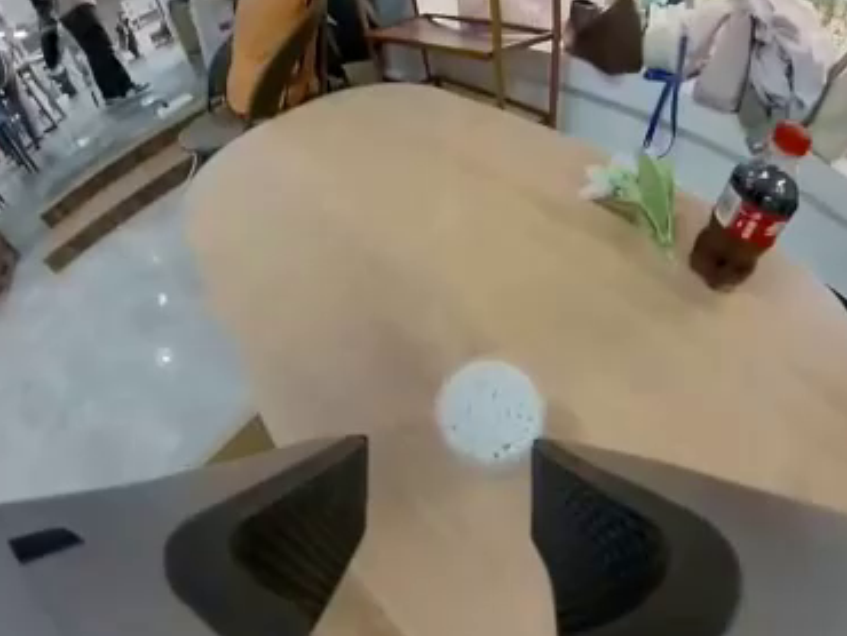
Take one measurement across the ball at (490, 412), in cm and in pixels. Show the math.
True span ≈ 5.6 cm
Edges: (467, 460), (514, 366)
Apparent span = √((514 - 467)² + (460 - 366)²) = 105 px
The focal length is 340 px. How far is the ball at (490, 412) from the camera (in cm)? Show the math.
Distance = focal length × true span / apparent span = 340 × 5.6 / 105 = 18.1 cm
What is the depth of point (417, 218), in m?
0.380
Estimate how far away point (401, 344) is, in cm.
28.2
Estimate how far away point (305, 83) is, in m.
0.803
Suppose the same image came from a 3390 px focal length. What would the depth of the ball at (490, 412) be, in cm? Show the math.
Distance = focal length × true span / apparent span = 3390 × 5.6 / 105 = 180.8 cm
